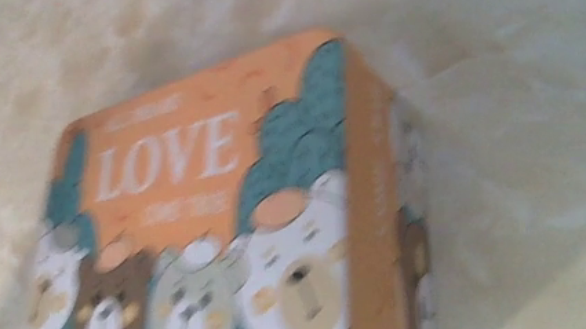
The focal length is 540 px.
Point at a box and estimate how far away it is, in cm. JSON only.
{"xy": [233, 247], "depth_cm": 19.0}
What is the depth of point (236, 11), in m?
0.34
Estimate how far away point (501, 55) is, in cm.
22.1
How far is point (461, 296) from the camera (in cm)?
20.4
